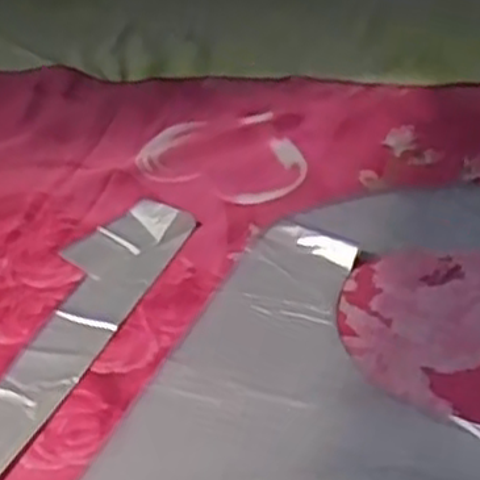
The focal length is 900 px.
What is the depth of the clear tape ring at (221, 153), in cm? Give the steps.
Endpoints: (140, 172), (303, 153)
Actual size ≈ 12.3 cm
Size in the image = sqrt((303 - 140)^2 + (172 - 153)^2) = 164 px
Distance = focal length * actual size / size in the image = 900 * 12.3 / 164 = 67.5 cm
